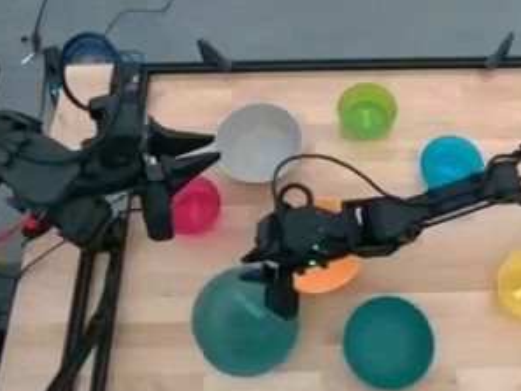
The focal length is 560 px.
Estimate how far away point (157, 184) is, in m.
0.584
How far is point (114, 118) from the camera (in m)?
0.564
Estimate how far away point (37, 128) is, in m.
0.566
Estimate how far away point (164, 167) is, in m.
0.612
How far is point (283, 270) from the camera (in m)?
0.844
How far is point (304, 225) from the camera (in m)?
0.749
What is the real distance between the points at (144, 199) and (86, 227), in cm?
39.5
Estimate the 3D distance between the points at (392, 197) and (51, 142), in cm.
43.7
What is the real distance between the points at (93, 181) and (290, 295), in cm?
34.1
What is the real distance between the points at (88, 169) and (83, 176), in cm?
1.0
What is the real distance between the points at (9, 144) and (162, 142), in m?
0.174
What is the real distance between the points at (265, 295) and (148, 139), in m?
0.291
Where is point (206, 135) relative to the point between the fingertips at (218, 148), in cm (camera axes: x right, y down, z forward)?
-1.5, -1.5, 0.0
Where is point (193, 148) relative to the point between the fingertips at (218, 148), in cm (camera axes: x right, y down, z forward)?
-3.1, 0.0, 0.5
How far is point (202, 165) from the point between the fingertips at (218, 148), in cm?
3.4
